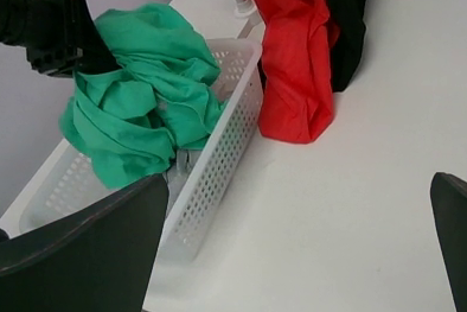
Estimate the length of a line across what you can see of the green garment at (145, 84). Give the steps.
Physical span ≈ 21.6 cm
Edges: (64, 135), (206, 47)
Span in the image = sqrt((206 - 64)^2 + (135 - 47)^2) = 167 px
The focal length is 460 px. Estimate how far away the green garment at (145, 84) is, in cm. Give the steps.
Distance from the camera = focal length * physical span / span in the image = 460 * 21.6 / 167 = 59.5 cm
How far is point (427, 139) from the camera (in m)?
0.57
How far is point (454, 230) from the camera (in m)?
0.13
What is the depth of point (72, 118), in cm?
58.1
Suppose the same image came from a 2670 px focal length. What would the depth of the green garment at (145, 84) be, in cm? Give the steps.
Distance from the camera = focal length * physical span / span in the image = 2670 * 21.6 / 167 = 345.3 cm
